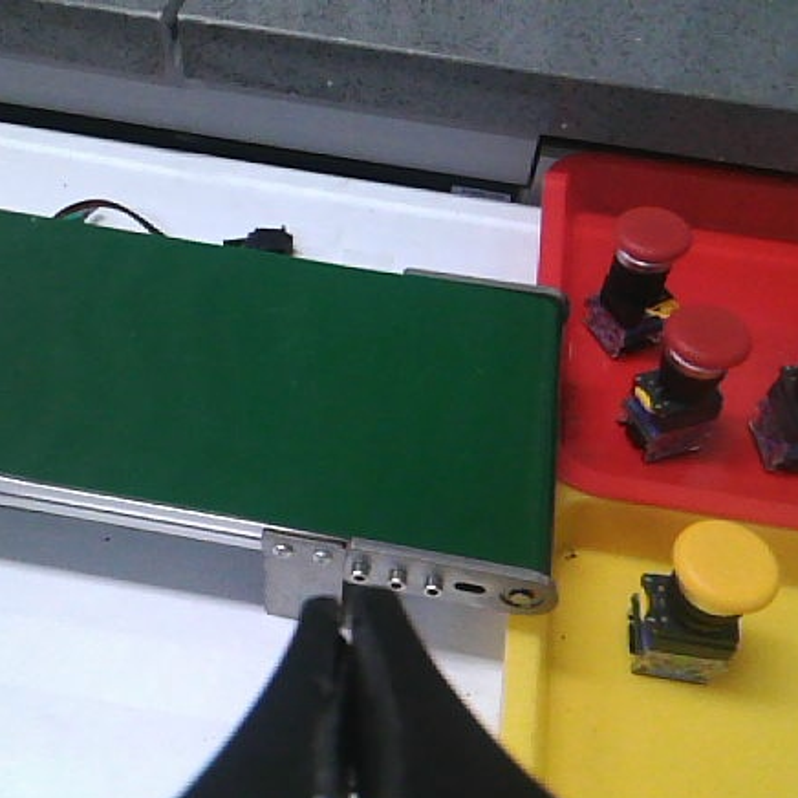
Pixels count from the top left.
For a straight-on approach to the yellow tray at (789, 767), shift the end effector 7 in to the right and 7 in down.
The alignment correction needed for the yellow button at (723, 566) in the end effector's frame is 5 in to the right and 4 in down.
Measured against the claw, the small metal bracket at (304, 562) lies left.
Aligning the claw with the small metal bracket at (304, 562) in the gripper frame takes 1 in to the left and 4 in down.
